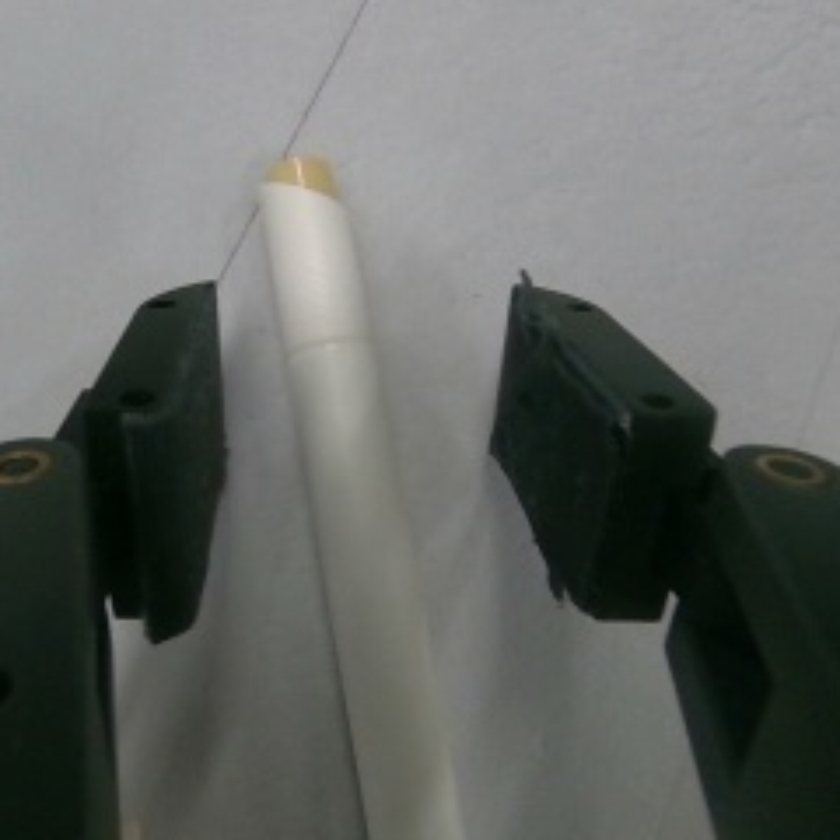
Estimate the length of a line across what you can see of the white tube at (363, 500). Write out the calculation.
Real size ≈ 1.3 cm
Edges: (312, 510), (401, 494)
Size in pixels = √((401 - 312)² + (510 - 494)²) = 90 px
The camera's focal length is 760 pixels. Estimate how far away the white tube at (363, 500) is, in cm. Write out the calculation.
Depth = focal length · real size / size in pixels = 760 · 1.3 / 90 = 11.0 cm
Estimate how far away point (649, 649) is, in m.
0.11
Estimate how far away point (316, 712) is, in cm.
10.8
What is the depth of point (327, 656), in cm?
10.9
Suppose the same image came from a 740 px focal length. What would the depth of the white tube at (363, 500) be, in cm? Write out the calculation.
Depth = focal length · real size / size in pixels = 740 · 1.3 / 90 = 10.7 cm
